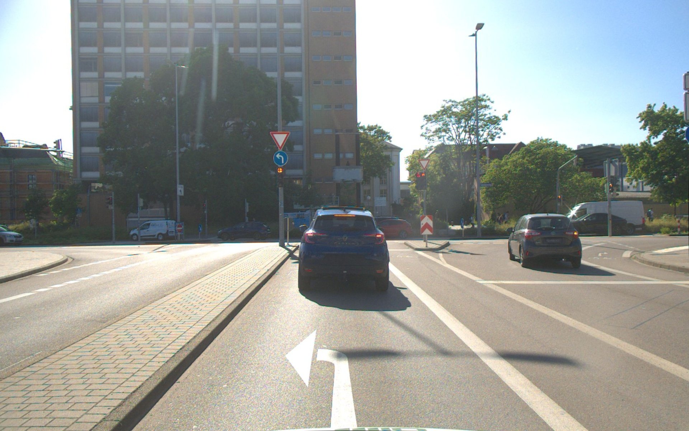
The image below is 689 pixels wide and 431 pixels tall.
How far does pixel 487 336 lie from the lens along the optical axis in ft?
23.9

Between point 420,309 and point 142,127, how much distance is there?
56.3 metres

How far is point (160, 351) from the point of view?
5.85 meters

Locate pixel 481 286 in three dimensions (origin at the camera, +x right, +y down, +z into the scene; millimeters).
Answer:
(2807, 1506, 12380)

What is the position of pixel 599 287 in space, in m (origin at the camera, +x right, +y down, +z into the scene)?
(5.27, 1.53, 12.27)

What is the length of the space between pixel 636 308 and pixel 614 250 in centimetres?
1407

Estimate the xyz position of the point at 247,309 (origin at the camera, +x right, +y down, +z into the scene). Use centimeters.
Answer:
(-160, 145, 905)

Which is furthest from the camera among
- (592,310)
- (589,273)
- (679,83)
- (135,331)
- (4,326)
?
(679,83)

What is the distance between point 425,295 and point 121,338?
6015 mm

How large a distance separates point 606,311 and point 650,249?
15.0 metres

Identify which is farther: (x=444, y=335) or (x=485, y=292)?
(x=485, y=292)

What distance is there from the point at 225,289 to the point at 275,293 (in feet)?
3.02

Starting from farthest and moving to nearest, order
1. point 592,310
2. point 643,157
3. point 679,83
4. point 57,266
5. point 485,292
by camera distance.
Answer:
point 643,157 → point 57,266 → point 679,83 → point 485,292 → point 592,310

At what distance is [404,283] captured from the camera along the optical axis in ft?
41.8

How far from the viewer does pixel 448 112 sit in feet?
253

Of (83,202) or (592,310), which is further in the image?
(83,202)

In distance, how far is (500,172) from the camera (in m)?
56.4

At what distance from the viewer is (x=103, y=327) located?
7.75 m

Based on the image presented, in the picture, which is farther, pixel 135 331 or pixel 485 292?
pixel 485 292

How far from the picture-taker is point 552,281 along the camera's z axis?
43.4 ft

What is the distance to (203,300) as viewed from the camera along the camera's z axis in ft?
30.4

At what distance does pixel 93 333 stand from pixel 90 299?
3.51 m

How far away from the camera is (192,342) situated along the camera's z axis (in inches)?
247
